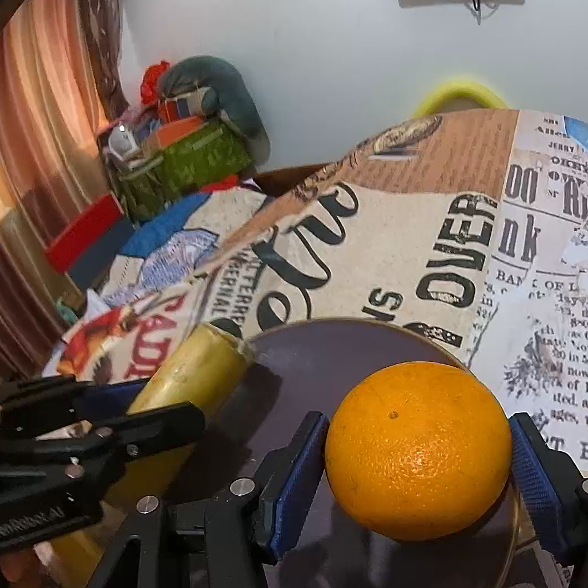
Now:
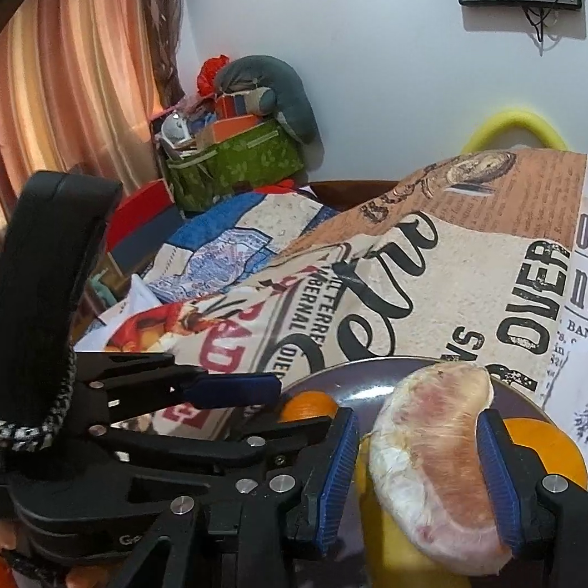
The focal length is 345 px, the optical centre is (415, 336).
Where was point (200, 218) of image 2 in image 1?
[149, 225]
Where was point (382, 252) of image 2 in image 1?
[300, 226]
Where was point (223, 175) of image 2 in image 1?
[172, 180]
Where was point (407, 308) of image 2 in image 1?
[325, 277]
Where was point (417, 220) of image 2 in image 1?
[337, 191]
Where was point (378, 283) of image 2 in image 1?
[297, 256]
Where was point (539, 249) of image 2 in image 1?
[463, 203]
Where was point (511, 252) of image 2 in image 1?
[434, 209]
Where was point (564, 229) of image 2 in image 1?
[491, 181]
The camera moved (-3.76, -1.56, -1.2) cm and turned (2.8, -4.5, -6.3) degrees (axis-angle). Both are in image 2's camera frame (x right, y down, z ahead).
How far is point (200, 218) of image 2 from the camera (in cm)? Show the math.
In image 1: (149, 225)
Lens distortion: too large to triangulate
Depth ≈ 75.8 cm
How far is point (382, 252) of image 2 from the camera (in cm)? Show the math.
In image 1: (300, 226)
Lens distortion: too large to triangulate
Depth ≈ 29.9 cm
